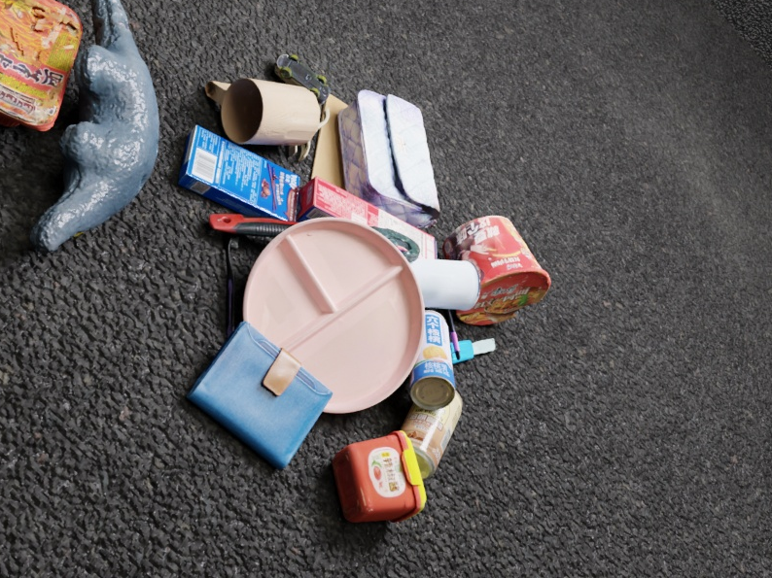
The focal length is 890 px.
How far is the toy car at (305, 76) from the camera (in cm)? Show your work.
Endpoints: (275, 61), (329, 92)
Actual span ≈ 8.9 cm
Span in pixels = √((329 - 275)² + (92 - 61)²) = 62 px
Depth = focal length × actual span / span in pixels = 890 × 8.9 / 62 = 127.8 cm
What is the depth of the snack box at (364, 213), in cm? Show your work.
Endpoints: (299, 196), (437, 246)
Actual span ≈ 19.5 cm
Span in pixels = √((437 - 299)² + (246 - 196)²) = 147 px
Depth = focal length × actual span / span in pixels = 890 × 19.5 / 147 = 118.1 cm
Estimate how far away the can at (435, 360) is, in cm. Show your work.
Endpoints: (432, 310), (432, 411)
Actual span ≈ 12.5 cm
Span in pixels = 411 - 310 = 101 px
Depth = focal length × actual span / span in pixels = 890 × 12.5 / 101 = 110.1 cm
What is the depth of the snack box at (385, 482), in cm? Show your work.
Endpoints: (368, 439), (392, 521)
Actual span ≈ 9.4 cm
Span in pixels = √((392 - 368)² + (521 - 439)²) = 85 px
Depth = focal length × actual span / span in pixels = 890 × 9.4 / 85 = 98.4 cm
